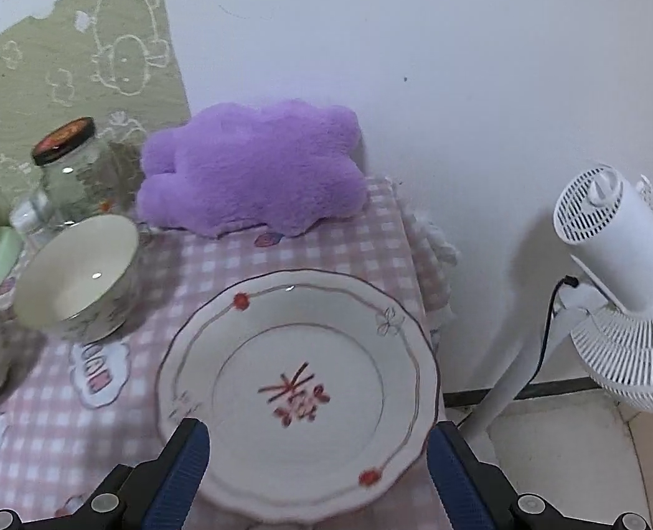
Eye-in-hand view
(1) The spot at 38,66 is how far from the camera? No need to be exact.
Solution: 30 cm
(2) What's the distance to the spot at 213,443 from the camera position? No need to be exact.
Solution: 21 cm
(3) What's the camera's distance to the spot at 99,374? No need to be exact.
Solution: 26 cm
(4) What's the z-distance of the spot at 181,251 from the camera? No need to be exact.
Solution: 36 cm
